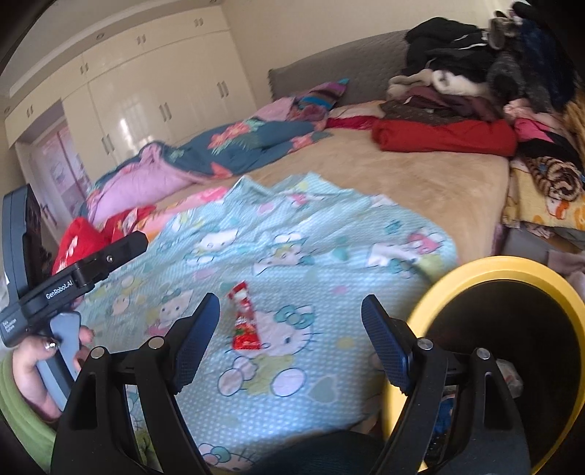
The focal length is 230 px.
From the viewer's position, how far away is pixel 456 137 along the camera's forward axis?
19.55 inches

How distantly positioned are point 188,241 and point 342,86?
1.496 meters

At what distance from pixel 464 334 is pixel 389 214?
0.214 meters

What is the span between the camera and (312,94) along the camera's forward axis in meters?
1.386

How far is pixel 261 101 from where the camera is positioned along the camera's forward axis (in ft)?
8.509

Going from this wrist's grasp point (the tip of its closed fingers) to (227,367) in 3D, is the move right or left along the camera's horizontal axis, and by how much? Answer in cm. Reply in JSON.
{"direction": "left", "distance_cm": 7.1}

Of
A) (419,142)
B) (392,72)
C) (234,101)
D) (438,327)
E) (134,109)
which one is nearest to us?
(438,327)

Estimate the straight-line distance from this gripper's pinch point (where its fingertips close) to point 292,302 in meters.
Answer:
0.142

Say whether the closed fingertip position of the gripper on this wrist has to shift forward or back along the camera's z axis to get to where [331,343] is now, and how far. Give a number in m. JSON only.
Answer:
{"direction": "forward", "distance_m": 0.081}

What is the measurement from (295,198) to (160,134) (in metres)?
2.599

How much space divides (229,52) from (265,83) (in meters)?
0.795

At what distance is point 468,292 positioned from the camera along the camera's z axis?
184 mm

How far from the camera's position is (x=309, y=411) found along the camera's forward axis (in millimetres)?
166

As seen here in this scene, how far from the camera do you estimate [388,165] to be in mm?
560

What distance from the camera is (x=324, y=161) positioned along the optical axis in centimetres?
72.7

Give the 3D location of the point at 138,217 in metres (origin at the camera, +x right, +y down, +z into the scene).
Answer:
(-0.495, -0.072, 0.607)

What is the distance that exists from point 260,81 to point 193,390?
121.85 inches

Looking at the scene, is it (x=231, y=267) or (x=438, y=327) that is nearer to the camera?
(x=438, y=327)

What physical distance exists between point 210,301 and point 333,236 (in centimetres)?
26.7

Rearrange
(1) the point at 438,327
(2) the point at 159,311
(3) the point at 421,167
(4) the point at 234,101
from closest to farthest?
(1) the point at 438,327, (2) the point at 159,311, (3) the point at 421,167, (4) the point at 234,101

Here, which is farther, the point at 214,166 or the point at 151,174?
the point at 151,174

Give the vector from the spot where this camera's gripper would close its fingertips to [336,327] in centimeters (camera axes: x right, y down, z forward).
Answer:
(4.8, 5.6, 9.3)

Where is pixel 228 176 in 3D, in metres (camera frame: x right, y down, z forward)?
(-0.260, -0.267, 0.891)

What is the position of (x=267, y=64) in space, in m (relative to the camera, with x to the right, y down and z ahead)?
(-0.283, -2.089, 2.064)

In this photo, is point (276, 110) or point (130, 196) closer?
point (130, 196)

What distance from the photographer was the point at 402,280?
23.8 centimetres

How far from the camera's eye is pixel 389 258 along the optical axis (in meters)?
0.263
